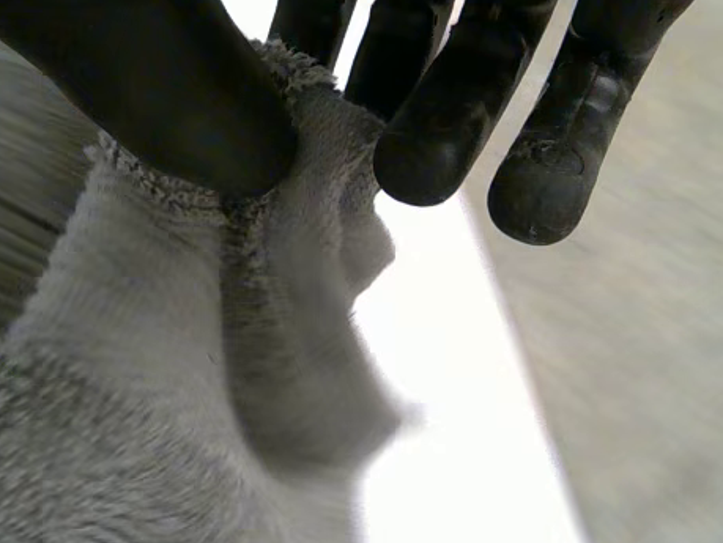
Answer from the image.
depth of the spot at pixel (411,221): 57.4 centimeters
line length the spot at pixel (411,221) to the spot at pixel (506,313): 17.0 centimeters
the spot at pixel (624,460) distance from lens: 57.1 centimeters
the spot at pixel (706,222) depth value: 59.6 centimeters
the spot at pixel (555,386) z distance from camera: 62.5 centimeters
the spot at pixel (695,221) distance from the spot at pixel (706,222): 0.9 centimeters
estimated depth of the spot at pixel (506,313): 66.9 centimeters
